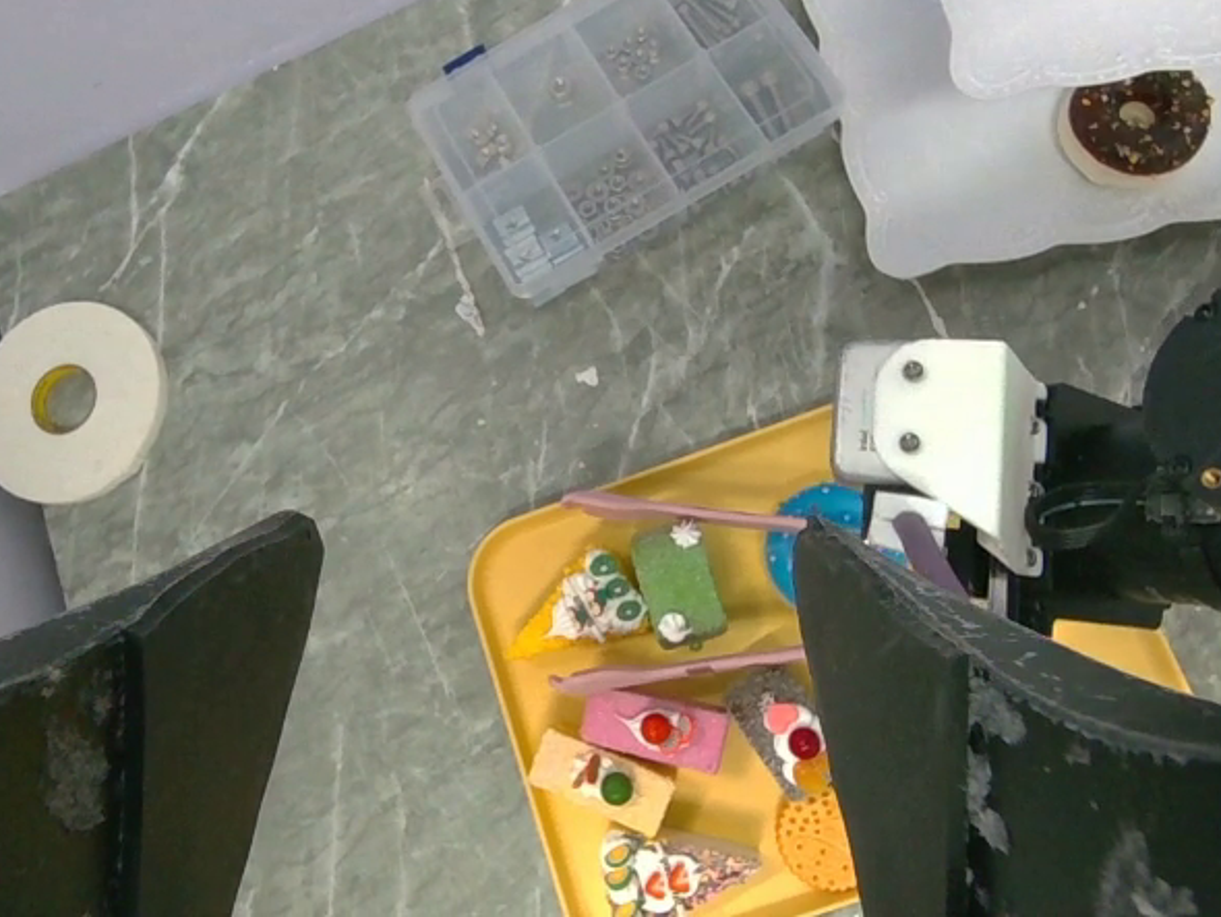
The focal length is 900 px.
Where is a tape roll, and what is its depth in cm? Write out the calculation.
Pixel: (56, 460)
Edges: (68, 303), (68, 501)
Span in the image = 501 - 303 = 198 px
True span ≈ 12.0 cm
Distance = focal length · true span / span in the image = 900 · 12.0 / 198 = 54.5 cm
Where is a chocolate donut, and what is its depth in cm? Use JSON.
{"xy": [1135, 121], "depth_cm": 45.6}
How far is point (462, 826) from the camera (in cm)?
44.9
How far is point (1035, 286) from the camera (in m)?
0.466
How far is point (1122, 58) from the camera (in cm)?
34.2
